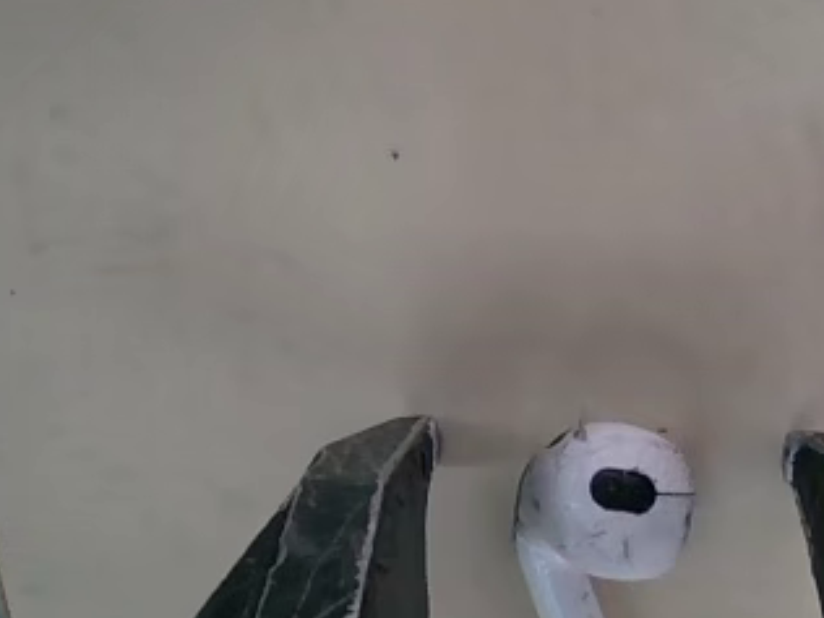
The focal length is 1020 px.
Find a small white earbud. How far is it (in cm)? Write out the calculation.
Position in the image: (598, 522)
Opposite edges: (515, 521), (644, 578)
Span in the image = √((644 − 515)² + (578 − 521)²) = 141 px
True span ≈ 1.3 cm
Depth = focal length × true span ÷ span in the image = 1020 × 1.3 ÷ 141 = 9.4 cm
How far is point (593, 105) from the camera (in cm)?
9.0
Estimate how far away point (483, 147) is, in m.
0.09
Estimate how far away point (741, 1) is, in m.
0.09
